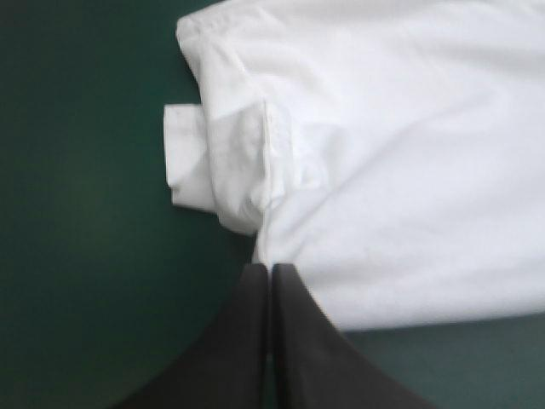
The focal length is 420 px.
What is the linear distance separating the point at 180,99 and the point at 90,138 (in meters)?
0.065

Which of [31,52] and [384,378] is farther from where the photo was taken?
[31,52]

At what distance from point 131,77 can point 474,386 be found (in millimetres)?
280

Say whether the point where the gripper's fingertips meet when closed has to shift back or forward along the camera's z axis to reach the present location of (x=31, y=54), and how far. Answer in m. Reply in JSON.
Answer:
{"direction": "forward", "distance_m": 0.197}

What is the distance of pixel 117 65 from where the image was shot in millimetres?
307

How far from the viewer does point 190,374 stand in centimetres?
6.7

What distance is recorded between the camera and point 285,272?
109mm

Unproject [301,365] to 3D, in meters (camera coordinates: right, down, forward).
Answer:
(0.005, 0.030, 0.070)

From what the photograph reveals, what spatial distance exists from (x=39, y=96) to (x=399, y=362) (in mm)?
288

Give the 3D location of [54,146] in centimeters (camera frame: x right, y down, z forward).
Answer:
(-14.4, -2.5, 28.6)

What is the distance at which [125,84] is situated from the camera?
0.300m

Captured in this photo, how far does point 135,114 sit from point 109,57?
56 millimetres

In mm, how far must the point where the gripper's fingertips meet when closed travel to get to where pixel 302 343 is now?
43

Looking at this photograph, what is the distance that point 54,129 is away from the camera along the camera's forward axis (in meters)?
0.290

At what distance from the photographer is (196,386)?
6.3 cm

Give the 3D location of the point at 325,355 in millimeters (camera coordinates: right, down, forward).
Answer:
(10, 30, 73)

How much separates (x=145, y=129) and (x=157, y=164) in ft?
0.093

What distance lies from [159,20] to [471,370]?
0.991 ft

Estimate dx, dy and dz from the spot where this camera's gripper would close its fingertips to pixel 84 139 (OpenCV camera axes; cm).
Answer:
(-12.6, -6.1, 16.6)

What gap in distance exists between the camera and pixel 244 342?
0.078m

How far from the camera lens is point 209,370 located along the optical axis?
69 millimetres

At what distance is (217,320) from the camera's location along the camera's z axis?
0.086 m

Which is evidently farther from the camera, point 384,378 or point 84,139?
point 84,139

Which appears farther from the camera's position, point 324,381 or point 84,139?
point 84,139
